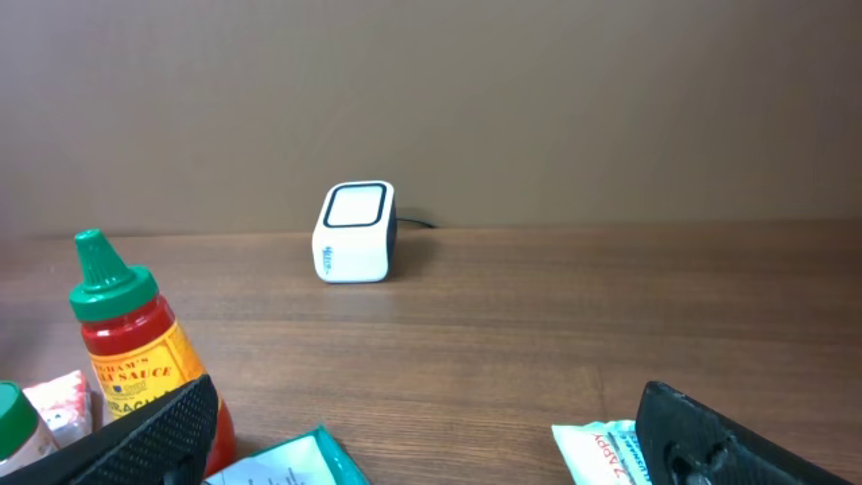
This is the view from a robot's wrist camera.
> Current distance from fingertips to the small red-and-white tissue packet?
1) 238mm 2) 141mm 3) 675mm 4) 401mm
4
